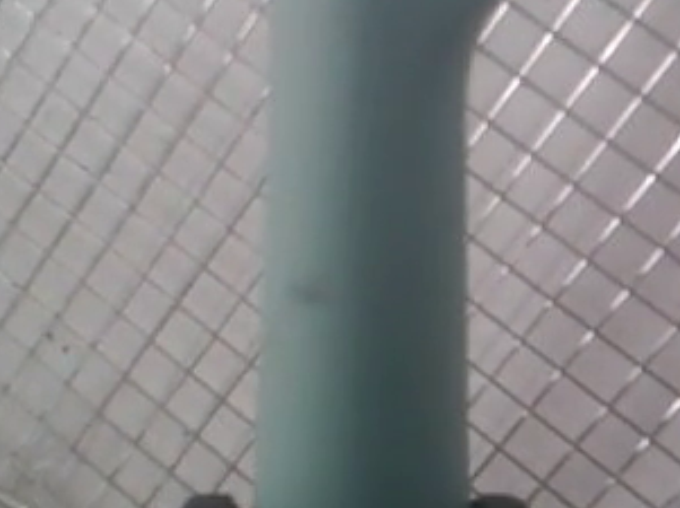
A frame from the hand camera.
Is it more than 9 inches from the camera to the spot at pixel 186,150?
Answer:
no
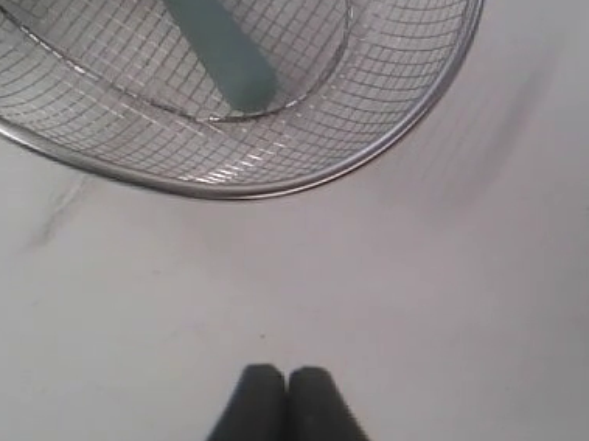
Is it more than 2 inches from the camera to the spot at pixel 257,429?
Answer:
yes
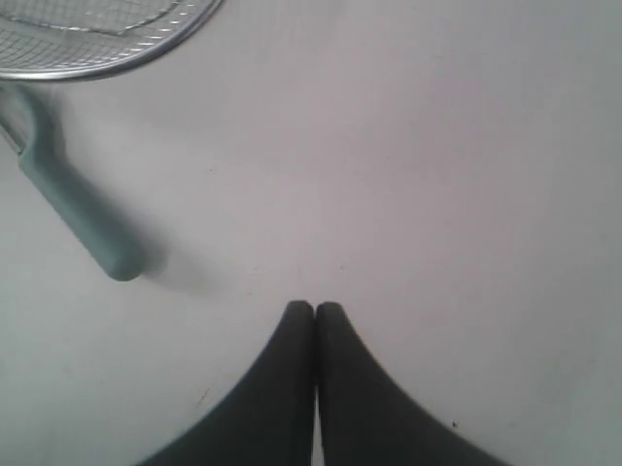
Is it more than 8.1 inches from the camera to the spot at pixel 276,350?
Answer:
no
